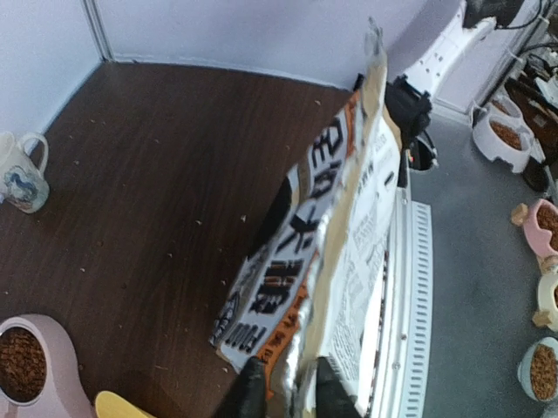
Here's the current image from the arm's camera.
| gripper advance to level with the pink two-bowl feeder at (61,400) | 2.5 in |
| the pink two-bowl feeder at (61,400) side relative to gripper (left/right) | left |
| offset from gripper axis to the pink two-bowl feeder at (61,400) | left 11.4 in and down 9.0 in |
